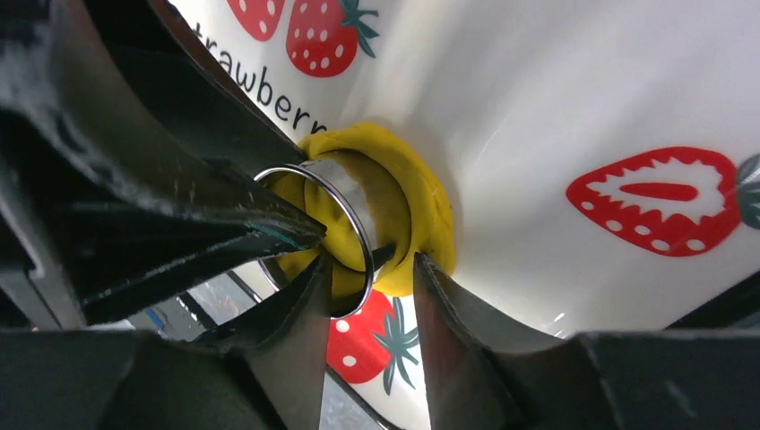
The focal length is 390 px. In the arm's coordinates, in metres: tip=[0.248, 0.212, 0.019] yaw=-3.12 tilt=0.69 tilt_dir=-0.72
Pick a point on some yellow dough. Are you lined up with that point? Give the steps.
Yellow dough: at (420, 232)
Going straight down, the gripper lands at: (397, 241)
Offset right in the picture ≈ 0.012 m
Offset up in the picture ≈ 0.010 m
Picture right, in the arm's axes = (cos(yaw), sin(yaw)) = (cos(-3.12), sin(-3.12)) = (-1.000, -0.022)
Picture up, in the arm's axes = (-sin(yaw), cos(yaw)) = (0.022, -1.000)
Move = offset right × picture right + offset up × picture up = 0.012 × (-1.000, -0.022) + 0.010 × (0.022, -1.000) = (-0.012, -0.010) m
New position = tip + move = (0.248, 0.212) + (-0.012, -0.010) = (0.236, 0.202) m
Length of the move = √((-0.012)² + (-0.010)²) = 0.016 m
Lined up (within 0.02 m)? 0.016 < 0.02, so yes
